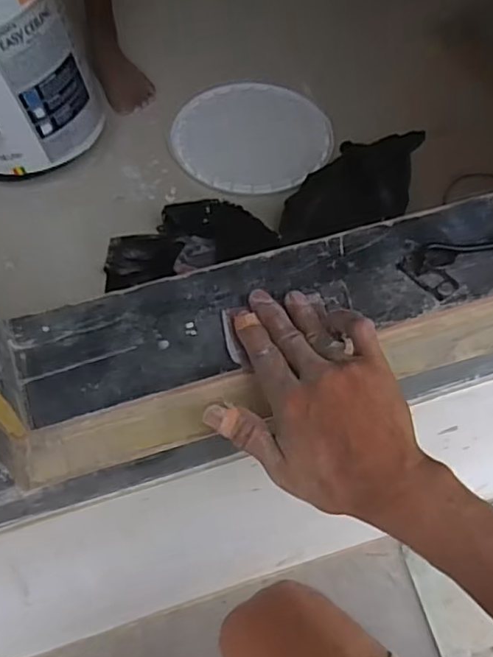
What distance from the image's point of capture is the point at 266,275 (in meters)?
0.456

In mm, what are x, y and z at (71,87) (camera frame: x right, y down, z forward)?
(-282, -382, 1026)

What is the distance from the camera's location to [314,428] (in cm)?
34.0

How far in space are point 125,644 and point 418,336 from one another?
1.834ft

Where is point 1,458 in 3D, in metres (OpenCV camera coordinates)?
(-0.142, 0.076, 0.336)

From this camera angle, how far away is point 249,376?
1.324 feet

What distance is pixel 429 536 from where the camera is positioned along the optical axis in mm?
313

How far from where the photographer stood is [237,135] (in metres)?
1.184

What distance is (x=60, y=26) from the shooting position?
0.984m

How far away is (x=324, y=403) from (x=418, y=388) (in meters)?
0.133

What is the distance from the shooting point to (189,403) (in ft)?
1.298

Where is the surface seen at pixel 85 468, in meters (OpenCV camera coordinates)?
(-0.103, 0.091, 0.371)

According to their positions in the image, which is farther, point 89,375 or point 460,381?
point 460,381

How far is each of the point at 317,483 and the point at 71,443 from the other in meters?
0.165

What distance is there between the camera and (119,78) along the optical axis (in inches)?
48.29

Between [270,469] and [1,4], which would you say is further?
[1,4]

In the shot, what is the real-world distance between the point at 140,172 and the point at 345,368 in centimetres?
86.1

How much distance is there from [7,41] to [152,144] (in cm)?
35.8

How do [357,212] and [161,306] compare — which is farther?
[357,212]

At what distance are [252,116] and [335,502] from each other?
1.003 m

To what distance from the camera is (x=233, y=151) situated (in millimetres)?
1168

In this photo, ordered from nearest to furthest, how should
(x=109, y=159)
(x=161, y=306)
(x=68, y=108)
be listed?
(x=161, y=306) < (x=68, y=108) < (x=109, y=159)

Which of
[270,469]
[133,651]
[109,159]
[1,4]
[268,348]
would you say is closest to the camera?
[270,469]
